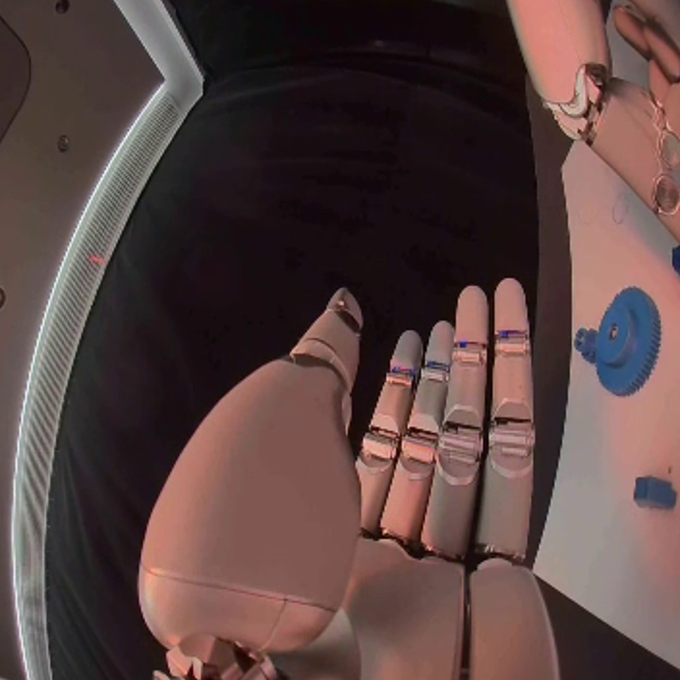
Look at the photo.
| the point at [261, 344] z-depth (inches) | 24.2 |
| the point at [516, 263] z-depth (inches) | 21.3 |
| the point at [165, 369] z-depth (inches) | 25.9 |
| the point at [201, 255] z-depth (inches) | 29.8 |
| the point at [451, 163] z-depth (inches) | 26.4 |
